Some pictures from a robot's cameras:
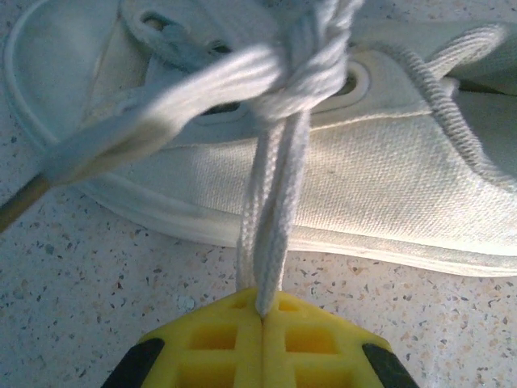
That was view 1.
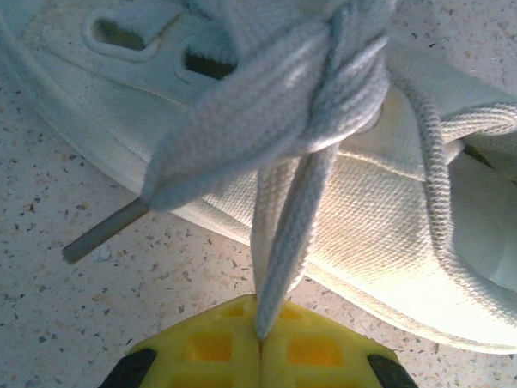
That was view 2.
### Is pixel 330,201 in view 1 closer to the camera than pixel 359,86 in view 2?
nope

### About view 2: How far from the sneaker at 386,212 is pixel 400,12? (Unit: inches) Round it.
5

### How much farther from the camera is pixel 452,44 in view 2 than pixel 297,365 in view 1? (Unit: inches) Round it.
4

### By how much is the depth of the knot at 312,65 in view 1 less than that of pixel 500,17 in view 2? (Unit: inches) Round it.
4

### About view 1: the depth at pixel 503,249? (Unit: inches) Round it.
4

